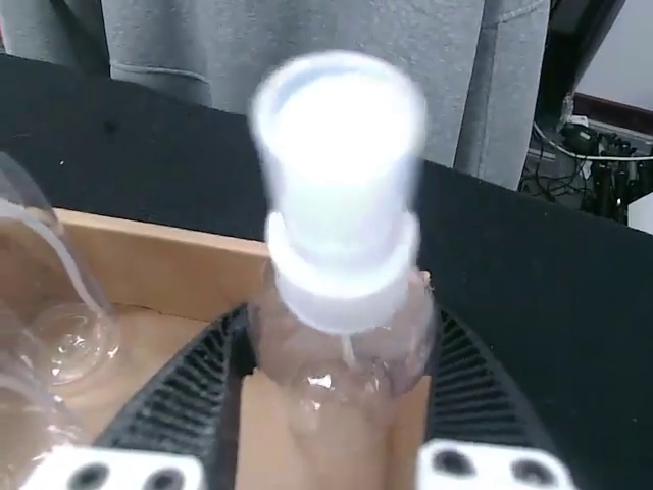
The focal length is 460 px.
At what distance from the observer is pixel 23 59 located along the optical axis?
0.256 metres

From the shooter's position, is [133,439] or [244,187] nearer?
[133,439]

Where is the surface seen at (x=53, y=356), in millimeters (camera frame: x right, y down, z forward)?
(-97, 43, 169)

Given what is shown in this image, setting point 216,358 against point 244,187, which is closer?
point 216,358

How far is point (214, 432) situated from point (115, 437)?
17 mm

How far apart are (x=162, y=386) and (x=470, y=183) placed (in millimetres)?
164

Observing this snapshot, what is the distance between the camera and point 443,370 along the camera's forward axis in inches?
3.86

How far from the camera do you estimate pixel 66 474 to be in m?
0.072

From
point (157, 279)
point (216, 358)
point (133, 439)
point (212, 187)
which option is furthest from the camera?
point (212, 187)

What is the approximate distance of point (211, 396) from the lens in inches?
3.68

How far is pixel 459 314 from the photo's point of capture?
0.177 m

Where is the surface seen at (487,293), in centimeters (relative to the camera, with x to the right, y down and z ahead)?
(6.5, 2.1, 18.2)

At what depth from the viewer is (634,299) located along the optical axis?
0.181 metres

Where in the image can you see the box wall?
(153, 259)

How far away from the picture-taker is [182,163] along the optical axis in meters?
0.216

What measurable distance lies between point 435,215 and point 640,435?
10.6 cm

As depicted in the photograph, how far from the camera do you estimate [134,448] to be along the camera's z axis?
0.262 feet

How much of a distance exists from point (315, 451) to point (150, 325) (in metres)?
0.077
